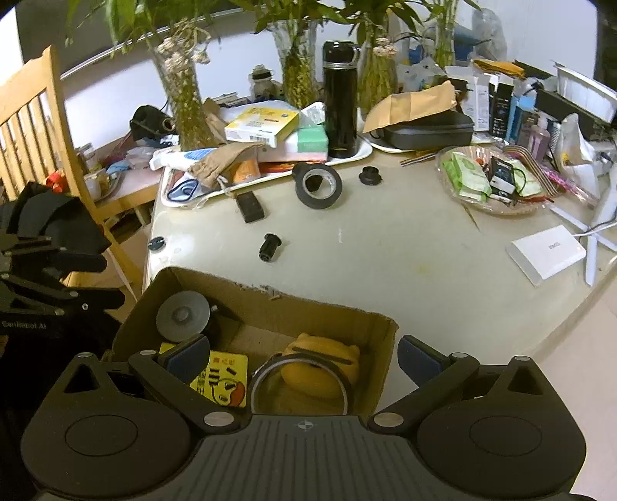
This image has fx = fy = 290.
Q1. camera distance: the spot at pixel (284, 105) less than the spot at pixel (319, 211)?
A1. no

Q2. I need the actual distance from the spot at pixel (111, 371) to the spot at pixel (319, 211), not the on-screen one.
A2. 16.0 inches

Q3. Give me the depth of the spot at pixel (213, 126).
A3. 20.5 inches

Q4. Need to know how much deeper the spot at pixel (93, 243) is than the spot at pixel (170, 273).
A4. 9.5 inches

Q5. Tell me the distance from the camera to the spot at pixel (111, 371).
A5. 2.7 inches

